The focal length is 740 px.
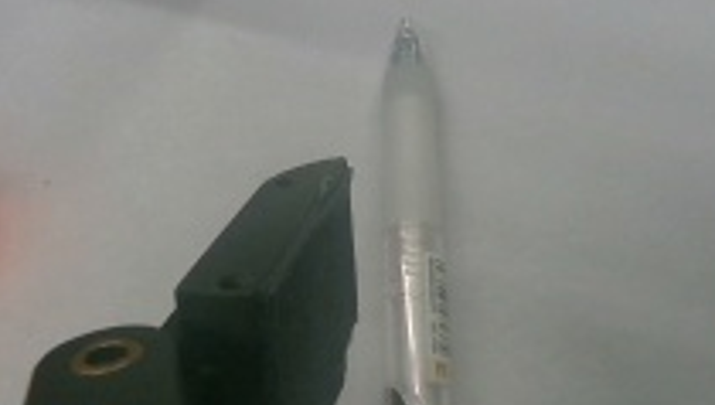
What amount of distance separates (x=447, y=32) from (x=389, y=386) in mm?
85

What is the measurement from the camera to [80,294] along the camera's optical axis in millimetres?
159

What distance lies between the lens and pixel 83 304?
0.518 feet

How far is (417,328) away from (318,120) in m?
0.06

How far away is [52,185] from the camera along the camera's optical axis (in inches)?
6.88

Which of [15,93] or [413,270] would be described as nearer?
[413,270]

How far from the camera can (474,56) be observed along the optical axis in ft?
0.56

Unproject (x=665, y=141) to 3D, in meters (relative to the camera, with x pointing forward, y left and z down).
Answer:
(0.148, -0.065, -0.013)

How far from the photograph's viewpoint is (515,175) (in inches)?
5.97

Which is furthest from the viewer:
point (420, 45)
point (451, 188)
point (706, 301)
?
point (420, 45)

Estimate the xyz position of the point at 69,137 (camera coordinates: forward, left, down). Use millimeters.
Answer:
(181, 63, -14)

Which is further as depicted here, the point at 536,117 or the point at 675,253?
the point at 536,117

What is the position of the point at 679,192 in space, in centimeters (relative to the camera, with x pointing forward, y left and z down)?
(14.1, -6.5, -0.2)

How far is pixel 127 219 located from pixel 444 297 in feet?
0.23

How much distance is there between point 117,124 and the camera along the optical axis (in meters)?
0.18

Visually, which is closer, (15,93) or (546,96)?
(546,96)

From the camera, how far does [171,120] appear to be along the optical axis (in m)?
0.18

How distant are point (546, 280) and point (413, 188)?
0.112 feet

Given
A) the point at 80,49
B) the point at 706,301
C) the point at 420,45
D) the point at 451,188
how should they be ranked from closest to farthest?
1. the point at 706,301
2. the point at 451,188
3. the point at 420,45
4. the point at 80,49

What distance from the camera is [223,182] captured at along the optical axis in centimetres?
16.6

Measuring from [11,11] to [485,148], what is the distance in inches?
5.03

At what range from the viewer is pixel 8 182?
6.99 inches

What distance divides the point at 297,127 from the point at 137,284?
0.151 feet
